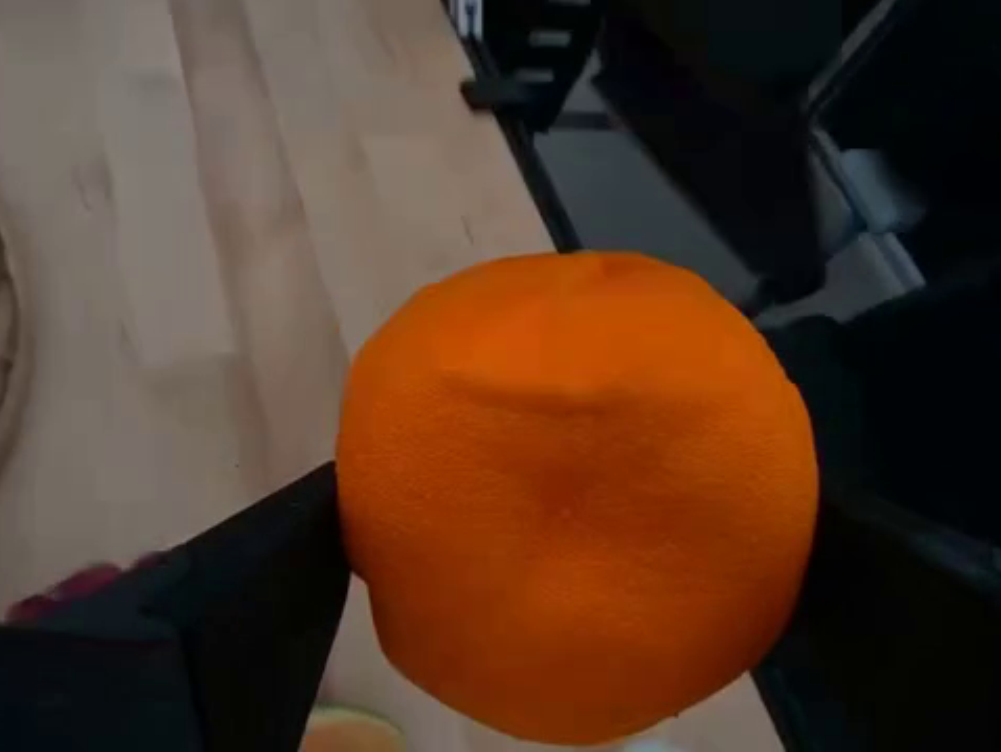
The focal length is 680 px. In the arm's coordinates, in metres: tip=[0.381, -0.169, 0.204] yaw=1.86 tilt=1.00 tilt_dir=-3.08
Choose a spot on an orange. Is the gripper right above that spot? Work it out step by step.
Orange: at (579, 472)
Going straight down, the gripper lands at: (573, 499)
Offset right in the picture ≈ -0.011 m
Offset up in the picture ≈ -0.009 m (measured in the arm's xy plane; from this camera angle, the point appears above the landing spot)
Picture right, in the arm's axes = (cos(yaw), sin(yaw)) = (cos(1.86), sin(1.86)) = (-0.285, 0.958)
Picture up, in the arm's axes = (-sin(yaw), cos(yaw)) = (-0.958, -0.285)
Move = offset right · picture right + offset up · picture up = -0.011 · (-0.285, 0.958) + (-0.009) · (-0.958, -0.285) = (0.012, -0.008) m
New position = tip + move = (0.381, -0.169) + (0.012, -0.008) = (0.393, -0.177) m
Distance to move = √(0.012² + (-0.008)²) = 0.014 m
Lined up (within 0.02 m)? 0.014 < 0.02, so yes
